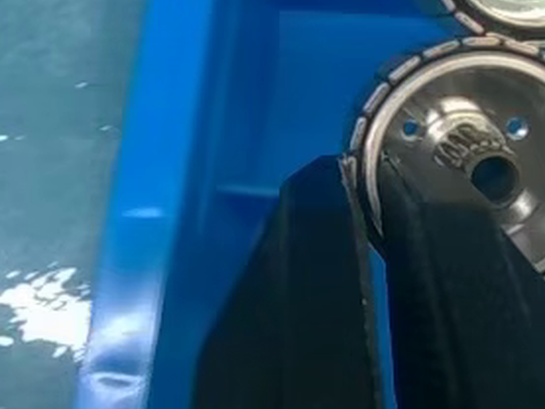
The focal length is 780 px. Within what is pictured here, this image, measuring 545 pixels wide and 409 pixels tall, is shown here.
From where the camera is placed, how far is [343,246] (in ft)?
0.247

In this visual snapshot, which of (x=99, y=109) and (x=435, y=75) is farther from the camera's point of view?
(x=99, y=109)

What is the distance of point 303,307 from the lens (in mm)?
69

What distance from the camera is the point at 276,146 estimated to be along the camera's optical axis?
0.185 m

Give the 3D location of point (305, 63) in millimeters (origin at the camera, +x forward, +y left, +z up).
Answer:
(188, -8, 35)

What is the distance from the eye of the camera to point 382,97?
0.369 ft

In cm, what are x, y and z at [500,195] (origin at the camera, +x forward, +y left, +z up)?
(11.5, -3.4, 0.1)

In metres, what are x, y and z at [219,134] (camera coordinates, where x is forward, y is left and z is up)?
(0.150, 0.010, 0.014)

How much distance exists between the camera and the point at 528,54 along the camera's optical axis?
0.114 m

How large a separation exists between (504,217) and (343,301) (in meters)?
0.056

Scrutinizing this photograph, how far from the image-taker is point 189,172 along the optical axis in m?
0.137

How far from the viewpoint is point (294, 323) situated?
6.8 centimetres

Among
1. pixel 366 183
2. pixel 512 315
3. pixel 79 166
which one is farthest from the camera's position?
pixel 79 166

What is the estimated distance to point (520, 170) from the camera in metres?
0.114

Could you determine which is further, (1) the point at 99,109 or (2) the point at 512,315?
(1) the point at 99,109

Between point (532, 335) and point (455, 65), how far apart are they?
0.057 meters

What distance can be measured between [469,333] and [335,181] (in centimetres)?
2.9

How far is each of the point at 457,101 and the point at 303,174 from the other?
36mm

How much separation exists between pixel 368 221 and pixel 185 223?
3.9 centimetres

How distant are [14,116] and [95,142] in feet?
0.089

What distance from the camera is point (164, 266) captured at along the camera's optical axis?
13.2 cm

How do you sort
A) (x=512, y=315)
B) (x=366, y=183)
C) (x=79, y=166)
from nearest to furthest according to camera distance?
1. (x=512, y=315)
2. (x=366, y=183)
3. (x=79, y=166)

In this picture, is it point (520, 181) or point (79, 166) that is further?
point (79, 166)
